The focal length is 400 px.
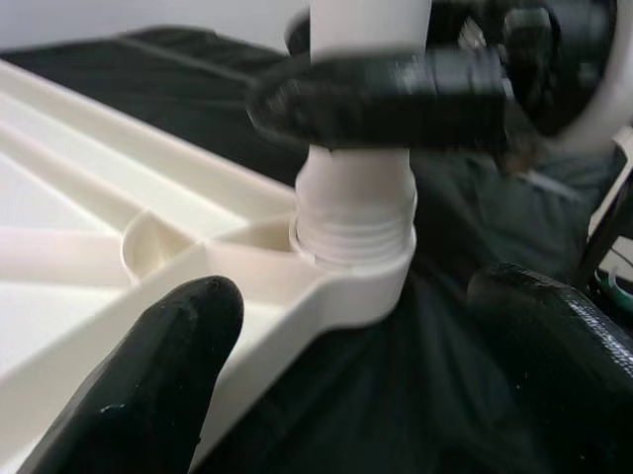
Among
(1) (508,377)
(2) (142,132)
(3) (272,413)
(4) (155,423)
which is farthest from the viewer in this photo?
(2) (142,132)

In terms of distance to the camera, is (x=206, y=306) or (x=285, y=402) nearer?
(x=206, y=306)

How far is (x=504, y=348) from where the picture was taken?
8.2cm

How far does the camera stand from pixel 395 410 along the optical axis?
0.136 metres

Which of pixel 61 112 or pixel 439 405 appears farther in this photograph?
pixel 61 112

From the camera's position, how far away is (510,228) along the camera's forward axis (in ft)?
0.705

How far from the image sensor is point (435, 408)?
137 millimetres

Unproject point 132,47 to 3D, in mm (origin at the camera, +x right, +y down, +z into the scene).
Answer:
(-201, -205, 425)

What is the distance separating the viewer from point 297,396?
0.140 meters

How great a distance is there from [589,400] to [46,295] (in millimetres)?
172

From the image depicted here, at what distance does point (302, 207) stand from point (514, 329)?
0.284 ft

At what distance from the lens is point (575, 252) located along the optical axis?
0.204 m

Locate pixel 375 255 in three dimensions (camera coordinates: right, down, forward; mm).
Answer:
(20, 6, 148)

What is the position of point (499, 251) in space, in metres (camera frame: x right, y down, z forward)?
(0.090, 0.006, 0.200)

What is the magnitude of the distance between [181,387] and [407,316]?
0.117 meters

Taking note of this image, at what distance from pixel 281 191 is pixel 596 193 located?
0.203 m

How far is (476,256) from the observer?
0.643 feet

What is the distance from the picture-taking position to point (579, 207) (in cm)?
23.4

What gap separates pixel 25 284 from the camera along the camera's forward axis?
0.156 meters

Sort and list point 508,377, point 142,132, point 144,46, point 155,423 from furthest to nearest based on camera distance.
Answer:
point 144,46
point 142,132
point 508,377
point 155,423

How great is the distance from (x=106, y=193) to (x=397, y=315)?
0.492 ft

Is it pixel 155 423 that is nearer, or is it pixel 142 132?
pixel 155 423
